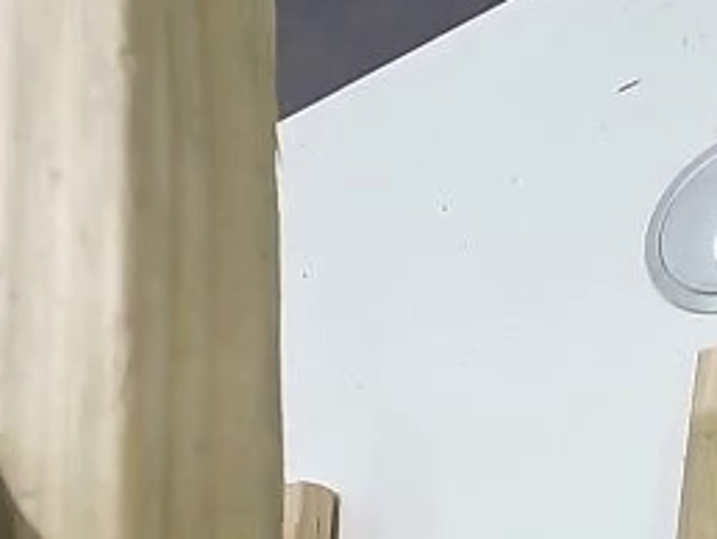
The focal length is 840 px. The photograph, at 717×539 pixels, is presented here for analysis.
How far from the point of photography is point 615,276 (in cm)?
27.9

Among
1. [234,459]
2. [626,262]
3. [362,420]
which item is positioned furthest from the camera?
[362,420]

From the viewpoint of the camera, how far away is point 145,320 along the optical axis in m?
0.071

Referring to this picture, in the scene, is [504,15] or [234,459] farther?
[504,15]

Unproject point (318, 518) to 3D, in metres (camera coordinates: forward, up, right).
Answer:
(0.328, -0.100, -0.016)

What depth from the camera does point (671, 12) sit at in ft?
1.041

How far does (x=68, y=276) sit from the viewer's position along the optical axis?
7.6 centimetres

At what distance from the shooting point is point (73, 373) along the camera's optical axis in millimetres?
74

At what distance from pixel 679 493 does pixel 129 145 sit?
19.8 cm

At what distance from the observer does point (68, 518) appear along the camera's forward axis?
0.071 meters

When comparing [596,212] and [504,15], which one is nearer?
[596,212]

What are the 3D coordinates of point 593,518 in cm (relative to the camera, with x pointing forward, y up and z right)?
(24.2, -7.4, 7.0)

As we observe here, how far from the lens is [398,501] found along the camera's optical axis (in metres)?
0.308

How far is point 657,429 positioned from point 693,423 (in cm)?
2.5

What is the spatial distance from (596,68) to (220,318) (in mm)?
290

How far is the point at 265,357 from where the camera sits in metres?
0.077

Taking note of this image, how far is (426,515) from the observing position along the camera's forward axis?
29.4 centimetres

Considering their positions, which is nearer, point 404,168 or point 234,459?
point 234,459

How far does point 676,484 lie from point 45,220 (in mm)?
198

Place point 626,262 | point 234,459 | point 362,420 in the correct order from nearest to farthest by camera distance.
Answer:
point 234,459
point 626,262
point 362,420

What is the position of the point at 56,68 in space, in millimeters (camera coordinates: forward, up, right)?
(84, 18, -28)

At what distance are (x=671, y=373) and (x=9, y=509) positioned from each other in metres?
0.208

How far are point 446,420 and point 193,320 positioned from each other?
245 mm
